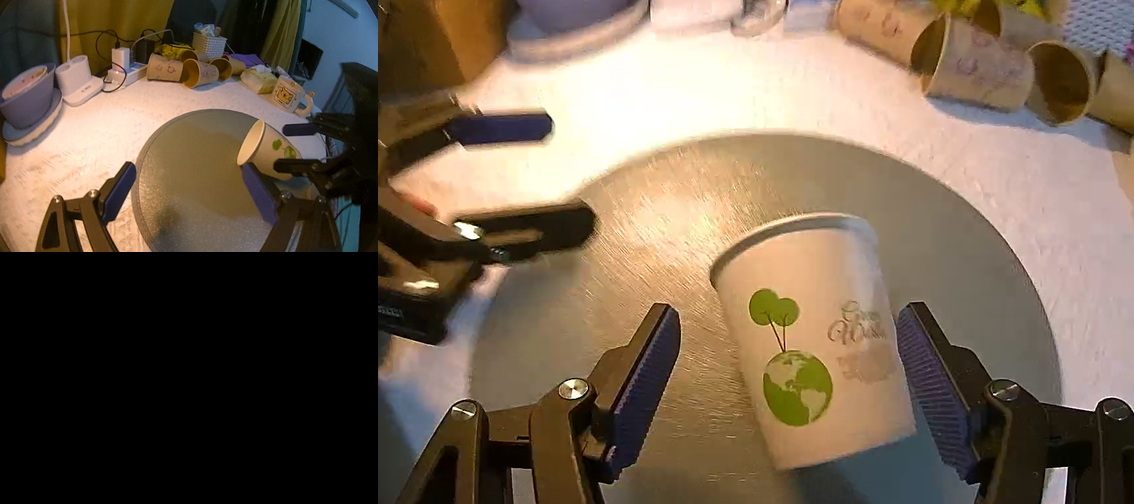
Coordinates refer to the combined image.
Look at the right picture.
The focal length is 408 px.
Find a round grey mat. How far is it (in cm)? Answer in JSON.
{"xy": [675, 192], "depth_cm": 24.7}
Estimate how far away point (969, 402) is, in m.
0.070
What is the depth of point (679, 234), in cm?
22.6
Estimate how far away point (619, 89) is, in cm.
32.6
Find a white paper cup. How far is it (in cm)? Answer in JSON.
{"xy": [818, 338], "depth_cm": 12.1}
